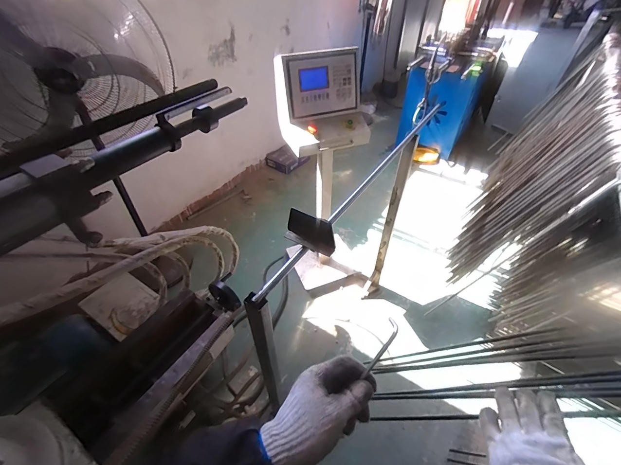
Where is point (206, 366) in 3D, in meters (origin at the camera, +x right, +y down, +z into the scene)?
(-0.358, 0.461, 1.022)

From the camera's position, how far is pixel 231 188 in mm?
2644

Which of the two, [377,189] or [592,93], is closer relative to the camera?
[592,93]

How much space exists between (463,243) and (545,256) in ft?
1.262

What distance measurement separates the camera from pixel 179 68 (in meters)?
1.871

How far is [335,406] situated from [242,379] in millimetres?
1312

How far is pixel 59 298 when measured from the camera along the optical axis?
832mm

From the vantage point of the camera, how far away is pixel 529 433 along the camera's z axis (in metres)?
0.369

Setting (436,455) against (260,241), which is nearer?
(436,455)

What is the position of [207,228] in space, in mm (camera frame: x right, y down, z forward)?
(-440, -16, 1269)

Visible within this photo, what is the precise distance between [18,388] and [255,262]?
135.7cm

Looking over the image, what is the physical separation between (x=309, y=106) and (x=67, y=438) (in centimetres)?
137.6

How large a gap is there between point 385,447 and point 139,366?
40.67 inches

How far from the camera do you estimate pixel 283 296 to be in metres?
1.777

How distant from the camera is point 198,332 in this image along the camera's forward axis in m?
1.061

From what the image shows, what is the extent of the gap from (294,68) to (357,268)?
4.044 ft

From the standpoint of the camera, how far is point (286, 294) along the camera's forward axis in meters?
1.775

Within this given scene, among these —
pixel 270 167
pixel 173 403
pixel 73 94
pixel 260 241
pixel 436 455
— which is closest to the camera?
pixel 173 403

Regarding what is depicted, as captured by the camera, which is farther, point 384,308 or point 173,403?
point 384,308

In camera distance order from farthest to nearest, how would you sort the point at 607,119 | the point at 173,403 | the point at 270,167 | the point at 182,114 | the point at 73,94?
the point at 270,167 → the point at 73,94 → the point at 607,119 → the point at 173,403 → the point at 182,114

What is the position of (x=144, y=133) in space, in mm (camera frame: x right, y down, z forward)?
(-378, -226, 681)

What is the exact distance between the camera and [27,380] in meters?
0.962

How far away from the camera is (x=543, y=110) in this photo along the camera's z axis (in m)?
2.072
